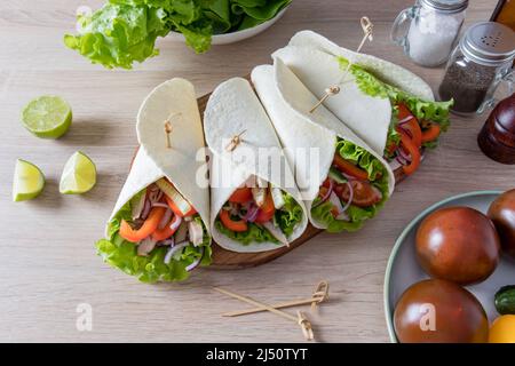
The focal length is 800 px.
The camera sees the dark heirloom tomato at 440,315 at a depth of 67.8 cm.
Between the white bowl at 235,34 and the rolled tortilla wrap at 163,193, the one that comes first in depth is the rolled tortilla wrap.
The distance from the camera to the wooden skewer at 311,301 is 75.3 cm.
